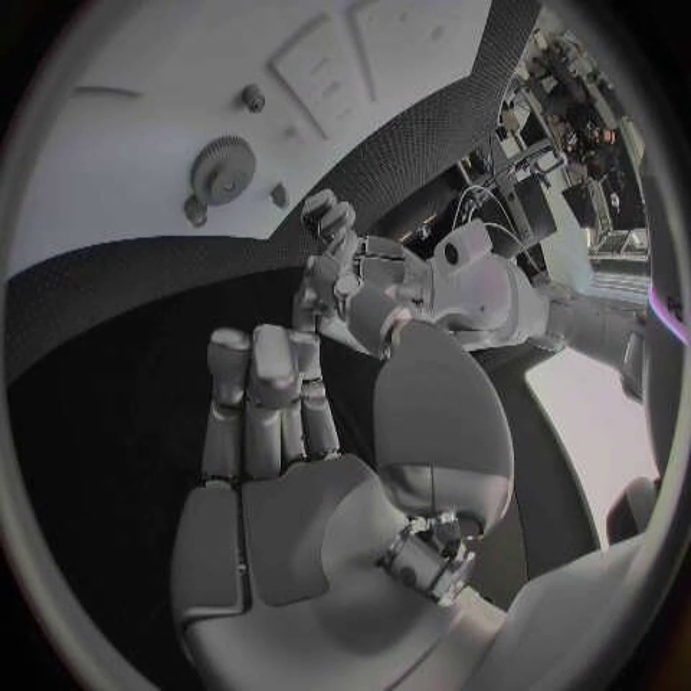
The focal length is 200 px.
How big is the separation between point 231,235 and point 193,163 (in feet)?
0.408

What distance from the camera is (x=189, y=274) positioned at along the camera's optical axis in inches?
8.82

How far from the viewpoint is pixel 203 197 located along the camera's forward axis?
5.12 inches

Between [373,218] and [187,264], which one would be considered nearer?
[187,264]

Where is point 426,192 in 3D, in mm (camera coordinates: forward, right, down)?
(1046, 572, -808)

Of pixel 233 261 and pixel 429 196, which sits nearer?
pixel 233 261

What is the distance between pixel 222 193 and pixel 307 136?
0.334 ft

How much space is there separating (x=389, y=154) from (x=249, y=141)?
0.841 feet

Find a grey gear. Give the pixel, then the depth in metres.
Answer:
[220, 166], 0.114 metres

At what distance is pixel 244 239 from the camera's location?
26.0 cm

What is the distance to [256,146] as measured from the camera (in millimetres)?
133

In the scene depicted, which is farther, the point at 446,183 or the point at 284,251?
the point at 446,183

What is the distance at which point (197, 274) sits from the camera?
241 mm

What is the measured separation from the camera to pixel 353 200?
1.231 ft

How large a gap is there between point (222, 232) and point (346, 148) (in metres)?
0.185

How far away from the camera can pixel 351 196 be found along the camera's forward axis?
1.159 feet

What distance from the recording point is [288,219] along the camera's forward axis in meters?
0.295

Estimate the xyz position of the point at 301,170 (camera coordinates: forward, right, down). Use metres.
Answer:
(0.203, -0.048, -0.177)
